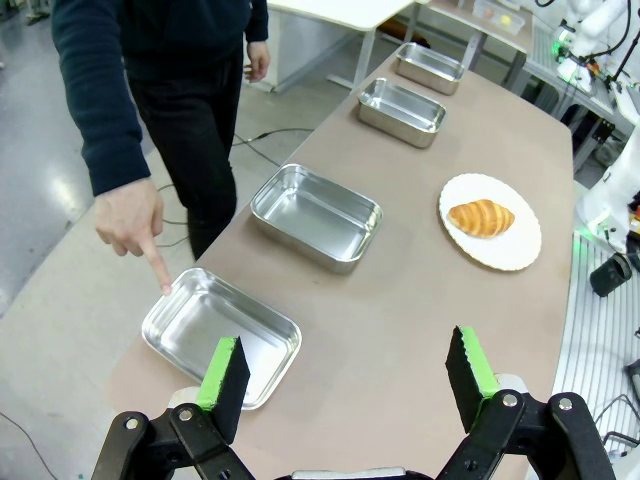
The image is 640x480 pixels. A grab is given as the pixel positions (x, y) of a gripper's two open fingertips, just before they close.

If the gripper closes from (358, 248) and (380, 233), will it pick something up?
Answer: No

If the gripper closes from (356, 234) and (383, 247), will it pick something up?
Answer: Yes

